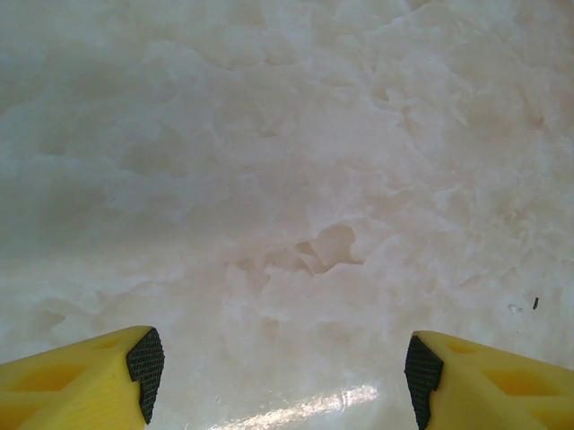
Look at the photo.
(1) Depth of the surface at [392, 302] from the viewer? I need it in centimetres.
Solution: About 22.5 centimetres.
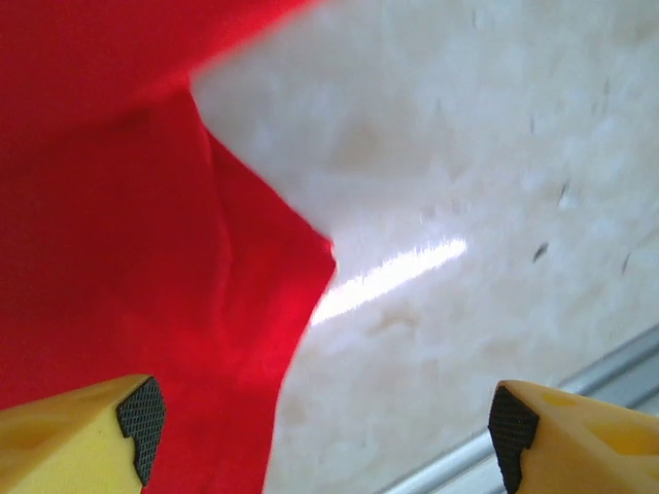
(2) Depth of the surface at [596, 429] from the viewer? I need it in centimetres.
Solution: About 7.0 centimetres.
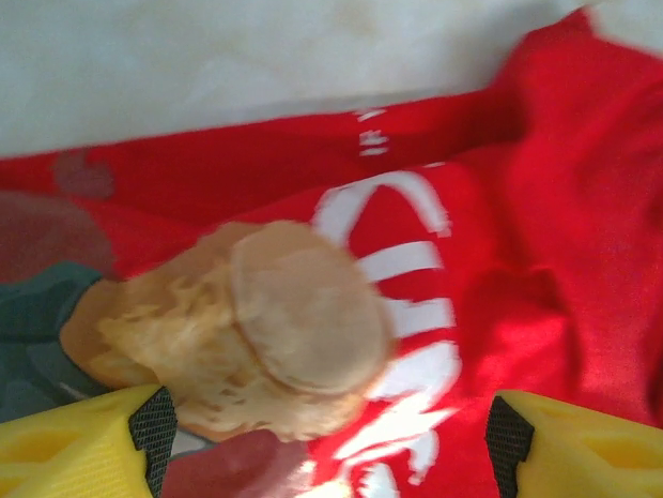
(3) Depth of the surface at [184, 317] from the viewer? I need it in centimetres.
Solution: About 8.8 centimetres.
